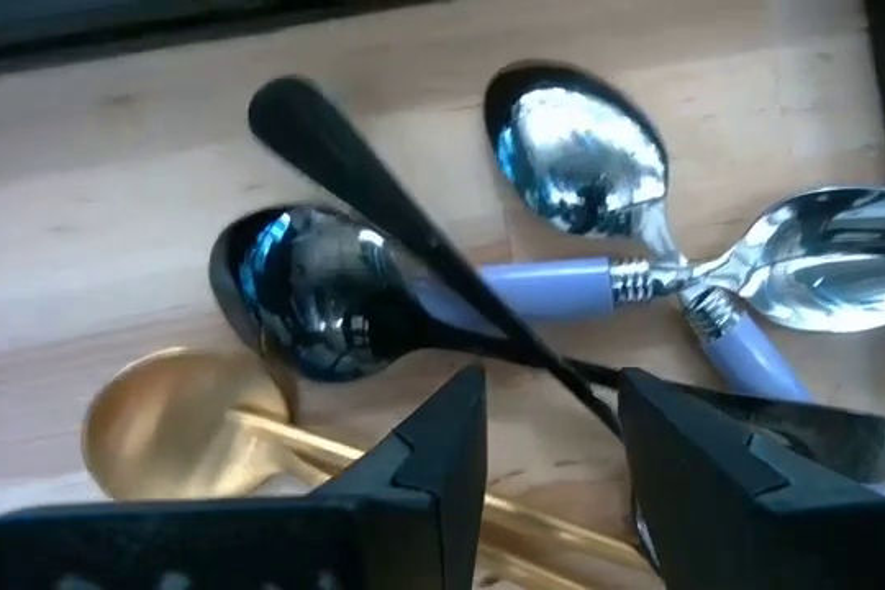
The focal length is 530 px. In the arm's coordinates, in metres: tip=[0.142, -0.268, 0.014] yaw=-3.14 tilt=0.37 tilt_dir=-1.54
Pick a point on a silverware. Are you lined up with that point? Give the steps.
Silverware: pixel (523, 312)
Going straight down, the gripper lands at: (562, 374)
Error right in the image ≈ -0.009 m
Error up in the image ≈ 0.015 m
Image right, in the arm's axes = (cos(yaw), sin(yaw)) = (cos(-3.14), sin(-3.14)) = (-1.000, -0.002)
Image up, in the arm's axes = (-sin(yaw), cos(yaw)) = (0.002, -1.000)
Move = error right × image right + error up × image up = -0.009 × (-1.000, -0.002) + 0.015 × (0.002, -1.000) = (0.009, -0.015) m
New position = tip + move = (0.142, -0.268) + (0.009, -0.015) = (0.151, -0.283) m
Distance to move = √(0.009² + (-0.015)²) = 0.017 m
Lined up (within 0.02 m)? 0.017 < 0.02, so yes
